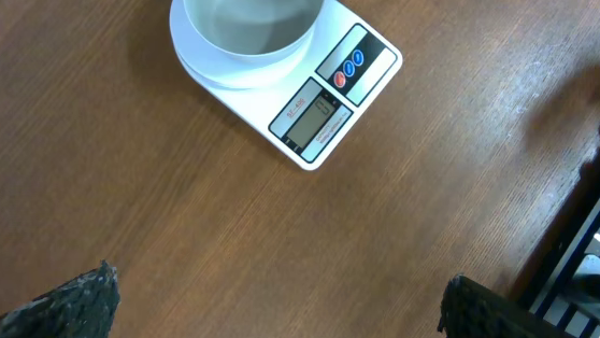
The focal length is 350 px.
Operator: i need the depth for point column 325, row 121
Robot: 13.5 inches.
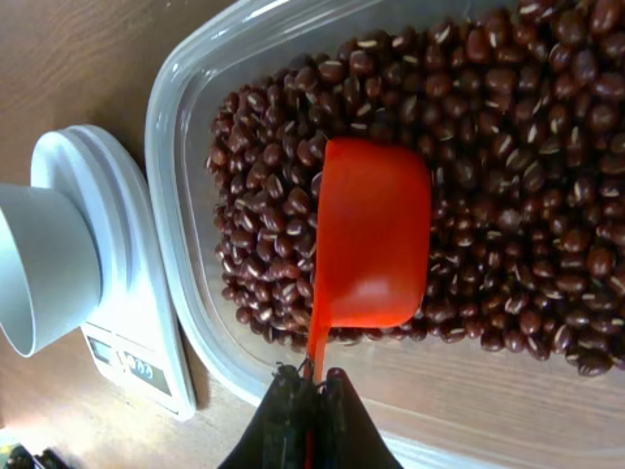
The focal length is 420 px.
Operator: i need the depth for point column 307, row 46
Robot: 4.5 inches.
